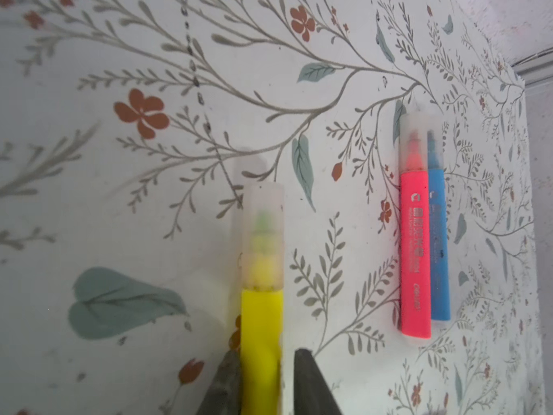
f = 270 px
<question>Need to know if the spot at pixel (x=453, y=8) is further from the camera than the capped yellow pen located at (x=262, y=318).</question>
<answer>Yes.</answer>
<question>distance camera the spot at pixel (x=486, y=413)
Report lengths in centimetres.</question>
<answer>Approx. 25.2 cm.</answer>
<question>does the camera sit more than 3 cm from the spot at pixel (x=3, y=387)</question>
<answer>Yes.</answer>
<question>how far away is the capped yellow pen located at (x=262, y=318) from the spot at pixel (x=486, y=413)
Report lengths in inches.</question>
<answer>Approx. 11.5 in.</answer>
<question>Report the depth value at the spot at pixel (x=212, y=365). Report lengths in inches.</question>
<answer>Approx. 3.7 in.</answer>
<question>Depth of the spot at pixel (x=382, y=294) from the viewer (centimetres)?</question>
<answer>Approx. 15.9 cm.</answer>
